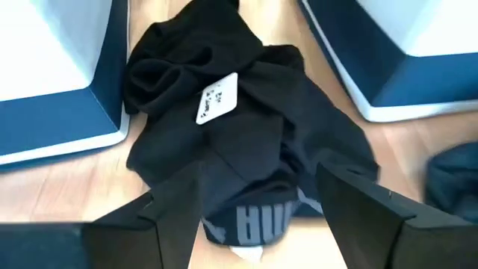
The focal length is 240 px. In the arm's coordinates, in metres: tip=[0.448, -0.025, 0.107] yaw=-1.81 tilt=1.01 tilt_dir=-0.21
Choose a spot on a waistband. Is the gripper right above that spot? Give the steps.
Waistband: at (246, 220)
Going straight down, the gripper lands at: (260, 229)
Offset right in the image ≈ -0.010 m
Offset up in the image ≈ 0.006 m
Image right, in the arm's axes = (cos(yaw), sin(yaw)) = (cos(-1.81), sin(-1.81)) = (-0.237, -0.972)
Image up, in the arm's axes = (-sin(yaw), cos(yaw)) = (0.972, -0.237)
Move = offset right · image right + offset up · image up = -0.010 · (-0.237, -0.972) + 0.006 · (0.972, -0.237) = (0.008, 0.008) m
New position = tip + move = (0.448, -0.025) + (0.008, 0.008) = (0.456, -0.017) m
Length of the move = √(0.008² + 0.008²) = 0.011 m
Lined up (within 0.02 m)? 0.011 < 0.02, so yes
